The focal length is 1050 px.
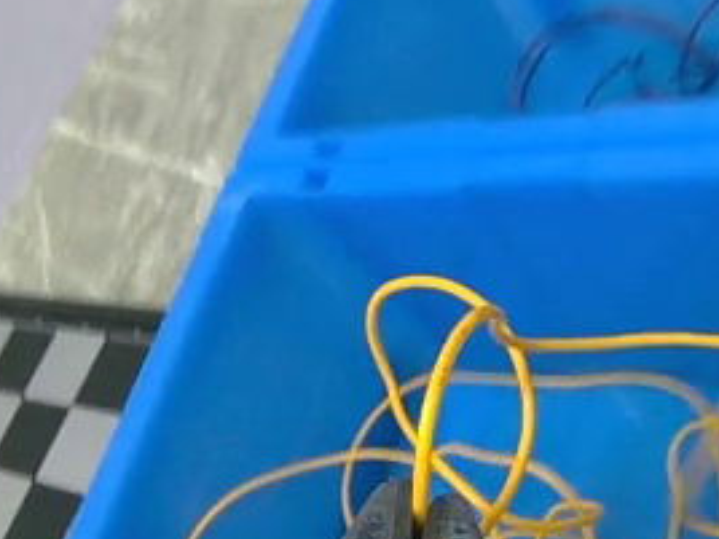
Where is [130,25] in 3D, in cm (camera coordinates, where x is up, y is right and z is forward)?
(14.8, -13.8, 68.3)

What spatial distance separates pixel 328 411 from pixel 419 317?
4.5 cm

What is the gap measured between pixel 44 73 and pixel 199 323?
39.8cm

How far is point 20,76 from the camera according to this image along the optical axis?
65.3 cm

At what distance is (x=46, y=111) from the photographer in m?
0.66

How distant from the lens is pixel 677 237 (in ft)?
0.87

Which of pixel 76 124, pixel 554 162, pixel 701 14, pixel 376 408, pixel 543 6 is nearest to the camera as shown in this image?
pixel 554 162

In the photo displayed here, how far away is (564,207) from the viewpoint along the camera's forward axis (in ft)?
0.90

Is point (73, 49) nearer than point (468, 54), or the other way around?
point (468, 54)

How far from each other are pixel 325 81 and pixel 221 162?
20.2cm

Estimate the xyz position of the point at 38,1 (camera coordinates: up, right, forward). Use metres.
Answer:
(0.156, -0.187, 0.663)

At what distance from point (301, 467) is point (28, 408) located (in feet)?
0.64

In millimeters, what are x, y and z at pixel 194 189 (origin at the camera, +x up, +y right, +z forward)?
(39, -82, 551)

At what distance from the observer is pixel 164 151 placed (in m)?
0.58

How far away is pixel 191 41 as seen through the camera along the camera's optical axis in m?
0.63

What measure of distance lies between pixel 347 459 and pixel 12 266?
316 millimetres

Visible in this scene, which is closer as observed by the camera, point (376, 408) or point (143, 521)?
point (143, 521)

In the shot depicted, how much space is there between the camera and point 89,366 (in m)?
0.48

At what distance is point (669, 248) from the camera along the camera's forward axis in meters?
0.27

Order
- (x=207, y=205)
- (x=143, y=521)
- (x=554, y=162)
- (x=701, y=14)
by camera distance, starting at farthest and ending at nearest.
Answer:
(x=207, y=205) > (x=701, y=14) > (x=143, y=521) > (x=554, y=162)

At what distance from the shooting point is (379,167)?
0.30 metres

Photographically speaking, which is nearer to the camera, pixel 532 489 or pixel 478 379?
pixel 532 489
